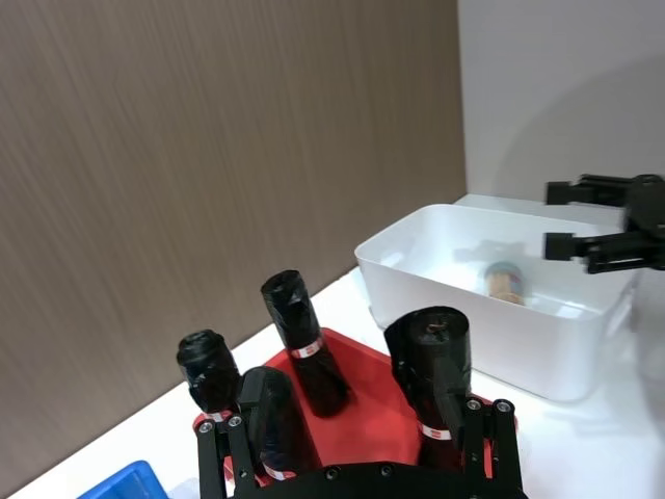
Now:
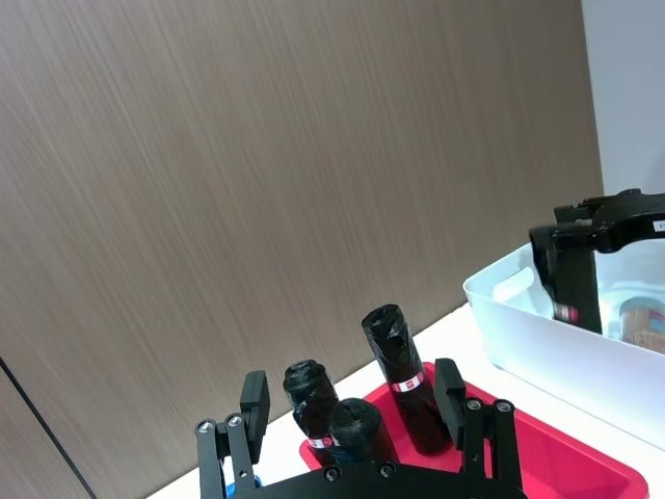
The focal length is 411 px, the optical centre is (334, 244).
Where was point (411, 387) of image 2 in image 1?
[311, 353]
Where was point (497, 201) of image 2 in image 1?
[382, 172]
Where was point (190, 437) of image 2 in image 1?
[51, 429]
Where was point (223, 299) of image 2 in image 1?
[94, 268]
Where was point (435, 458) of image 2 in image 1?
[331, 420]
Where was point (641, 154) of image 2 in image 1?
[500, 138]
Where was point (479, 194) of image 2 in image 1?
[367, 165]
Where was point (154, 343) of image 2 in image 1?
out of view
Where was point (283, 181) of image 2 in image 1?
[167, 134]
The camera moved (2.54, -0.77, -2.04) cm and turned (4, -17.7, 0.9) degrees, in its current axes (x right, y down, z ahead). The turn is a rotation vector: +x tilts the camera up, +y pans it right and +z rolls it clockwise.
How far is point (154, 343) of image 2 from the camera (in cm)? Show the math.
In image 1: out of view, so can't triangulate
Estimated depth ≈ 49.4 cm
